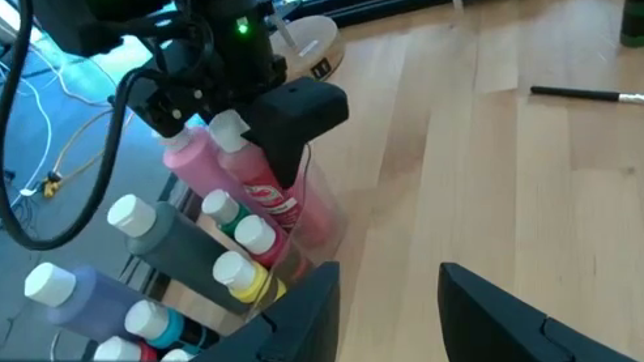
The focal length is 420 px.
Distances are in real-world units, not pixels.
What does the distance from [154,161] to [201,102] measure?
85.33 inches

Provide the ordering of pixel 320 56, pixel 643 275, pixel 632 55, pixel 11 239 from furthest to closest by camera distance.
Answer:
1. pixel 11 239
2. pixel 320 56
3. pixel 632 55
4. pixel 643 275

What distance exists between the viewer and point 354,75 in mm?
587

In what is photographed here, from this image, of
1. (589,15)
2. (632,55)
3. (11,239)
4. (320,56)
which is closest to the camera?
(632,55)

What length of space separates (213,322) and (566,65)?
0.459 m

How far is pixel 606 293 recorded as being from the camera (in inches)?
11.58

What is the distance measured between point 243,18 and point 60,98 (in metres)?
3.666

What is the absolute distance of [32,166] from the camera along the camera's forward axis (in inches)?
112.95

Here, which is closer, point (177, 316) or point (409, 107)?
point (177, 316)

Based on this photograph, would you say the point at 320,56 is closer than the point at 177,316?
No

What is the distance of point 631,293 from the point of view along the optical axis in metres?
0.287

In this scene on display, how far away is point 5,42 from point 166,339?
4.925 metres

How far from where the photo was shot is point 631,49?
0.414 m

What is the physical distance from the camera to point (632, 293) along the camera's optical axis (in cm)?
28.7

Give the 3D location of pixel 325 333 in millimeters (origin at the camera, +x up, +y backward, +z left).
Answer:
(-29, -79, -1)

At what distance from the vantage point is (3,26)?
407.6cm

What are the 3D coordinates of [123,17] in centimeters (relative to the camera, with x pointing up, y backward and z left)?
(9.3, -25.3, 11.2)

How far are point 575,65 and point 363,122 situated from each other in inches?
9.34

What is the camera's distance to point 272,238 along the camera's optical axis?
0.353m

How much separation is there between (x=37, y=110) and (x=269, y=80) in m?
3.824

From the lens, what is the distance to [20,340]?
189.3 cm

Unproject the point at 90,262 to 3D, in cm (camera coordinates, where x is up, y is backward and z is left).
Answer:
(-38.3, -202.6, 108.2)

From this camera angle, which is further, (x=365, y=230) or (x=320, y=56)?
(x=320, y=56)
